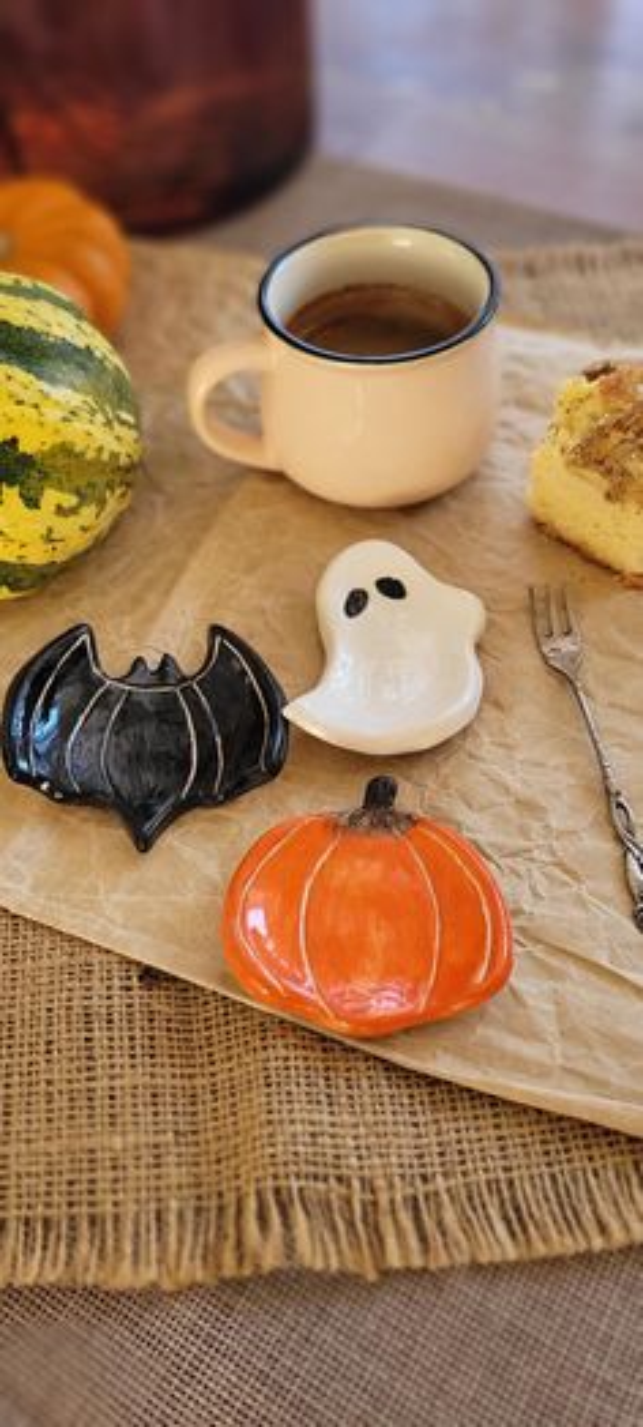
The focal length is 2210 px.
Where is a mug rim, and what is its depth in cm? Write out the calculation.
Pixel: (390, 355)
Edges: (257, 300), (499, 298)
Size in the image = √((499 - 257)² + (300 - 298)²) = 242 px
True size ≈ 8.3 cm
Depth = focal length × true size / size in the image = 2210 × 8.3 / 242 = 75.8 cm
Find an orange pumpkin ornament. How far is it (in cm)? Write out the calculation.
Pixel: (366, 919)
Edges: (224, 908), (510, 932)
Size in the image = √((510 - 224)² + (932 - 908)²) = 287 px
True size ≈ 8.6 cm
Depth = focal length × true size / size in the image = 2210 × 8.6 / 287 = 66.2 cm
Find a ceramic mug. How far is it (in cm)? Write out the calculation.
Pixel: (363, 396)
Edges: (232, 458), (497, 287)
Size in the image = √((497 - 232)² + (458 - 287)²) = 315 px
True size ≈ 11.0 cm
Depth = focal length × true size / size in the image = 2210 × 11.0 / 315 = 77.2 cm
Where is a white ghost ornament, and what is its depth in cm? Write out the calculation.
Pixel: (390, 654)
Edges: (388, 752), (396, 546)
Size in the image = √((396 - 388)² + (752 - 546)²) = 206 px
True size ≈ 6.9 cm
Depth = focal length × true size / size in the image = 2210 × 6.9 / 206 = 74.0 cm
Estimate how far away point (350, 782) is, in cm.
71.4
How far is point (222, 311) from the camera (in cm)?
92.2
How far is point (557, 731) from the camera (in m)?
0.72
